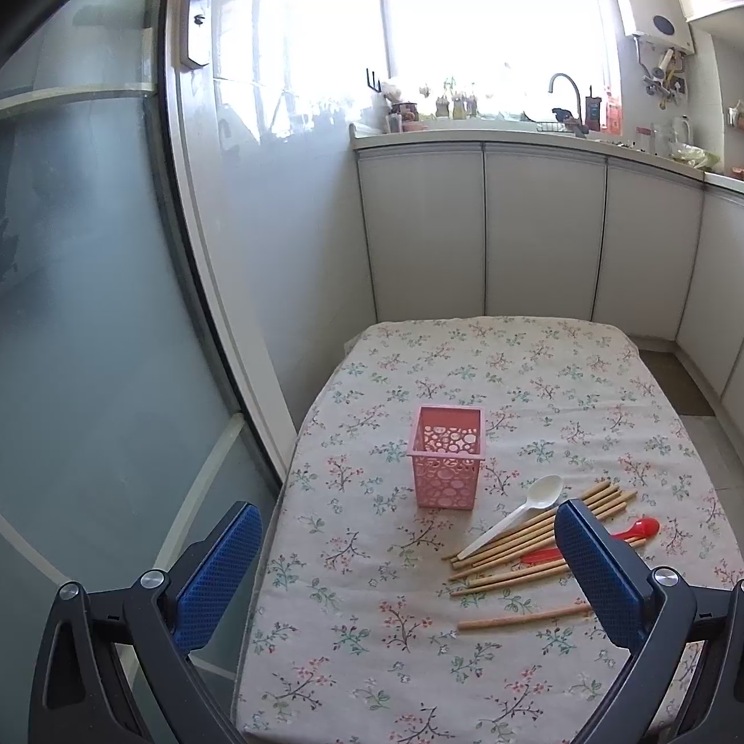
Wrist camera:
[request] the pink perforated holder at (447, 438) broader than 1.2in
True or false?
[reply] true
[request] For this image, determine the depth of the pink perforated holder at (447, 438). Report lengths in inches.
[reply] approximately 16.6in
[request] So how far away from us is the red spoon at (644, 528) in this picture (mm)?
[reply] approximately 343mm
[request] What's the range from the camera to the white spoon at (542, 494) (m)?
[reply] approximately 0.400m
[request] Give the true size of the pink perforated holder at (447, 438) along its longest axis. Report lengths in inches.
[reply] approximately 4.7in
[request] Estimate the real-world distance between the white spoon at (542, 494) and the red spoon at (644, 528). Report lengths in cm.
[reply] approximately 14.3cm
